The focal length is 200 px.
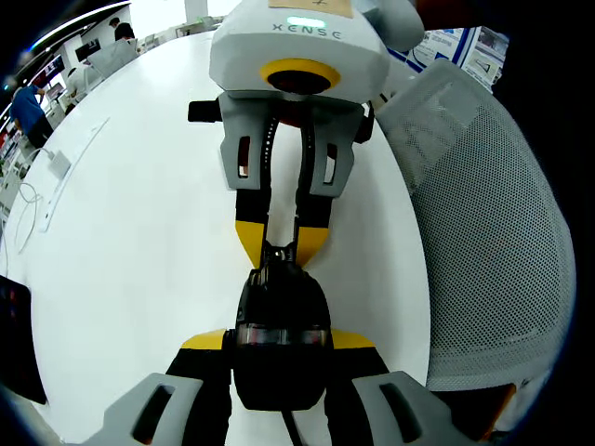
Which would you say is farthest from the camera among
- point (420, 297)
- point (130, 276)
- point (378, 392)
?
point (420, 297)

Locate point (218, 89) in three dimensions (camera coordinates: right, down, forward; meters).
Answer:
(-0.129, -0.275, 0.282)

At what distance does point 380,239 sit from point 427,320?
106 mm

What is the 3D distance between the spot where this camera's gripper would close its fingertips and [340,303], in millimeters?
62

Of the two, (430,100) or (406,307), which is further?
(430,100)

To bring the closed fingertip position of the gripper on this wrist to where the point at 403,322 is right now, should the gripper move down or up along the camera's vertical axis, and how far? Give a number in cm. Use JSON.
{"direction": "down", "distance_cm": 2.7}

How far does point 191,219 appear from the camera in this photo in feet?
0.58

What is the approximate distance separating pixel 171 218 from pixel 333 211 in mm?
164

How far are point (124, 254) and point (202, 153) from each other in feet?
0.48

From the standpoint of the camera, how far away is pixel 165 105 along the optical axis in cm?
26.0

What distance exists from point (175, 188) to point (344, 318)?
0.21m

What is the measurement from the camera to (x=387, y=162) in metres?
0.24

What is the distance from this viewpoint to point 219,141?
0.22 meters

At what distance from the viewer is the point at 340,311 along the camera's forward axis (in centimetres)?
15.7

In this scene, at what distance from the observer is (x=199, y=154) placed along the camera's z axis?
0.21m

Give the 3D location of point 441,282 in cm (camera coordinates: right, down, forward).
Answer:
(19.1, 5.8, 18.6)

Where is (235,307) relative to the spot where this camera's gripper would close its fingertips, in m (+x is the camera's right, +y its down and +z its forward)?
(-0.046, 0.000, 0.035)

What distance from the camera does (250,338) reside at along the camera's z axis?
76mm

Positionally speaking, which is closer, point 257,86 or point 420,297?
point 257,86

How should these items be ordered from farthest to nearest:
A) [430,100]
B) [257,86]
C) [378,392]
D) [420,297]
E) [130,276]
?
[430,100]
[420,297]
[130,276]
[257,86]
[378,392]

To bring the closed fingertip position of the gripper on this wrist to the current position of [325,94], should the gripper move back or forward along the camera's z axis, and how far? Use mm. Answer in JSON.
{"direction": "back", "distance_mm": 36}

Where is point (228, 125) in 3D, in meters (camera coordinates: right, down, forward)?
(-0.037, -0.068, 0.106)

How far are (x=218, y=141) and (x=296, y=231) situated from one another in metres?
0.17

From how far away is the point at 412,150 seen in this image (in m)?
0.26

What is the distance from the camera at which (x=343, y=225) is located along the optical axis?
0.19 m

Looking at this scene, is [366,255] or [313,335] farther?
[366,255]
